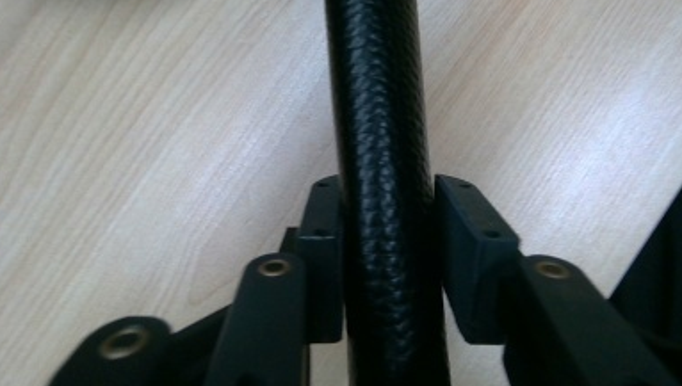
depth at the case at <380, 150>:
0.089 metres
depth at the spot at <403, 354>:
0.082 metres
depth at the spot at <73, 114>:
0.190 metres
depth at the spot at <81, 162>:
0.187 metres
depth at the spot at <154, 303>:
0.175 metres
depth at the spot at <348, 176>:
0.092 metres
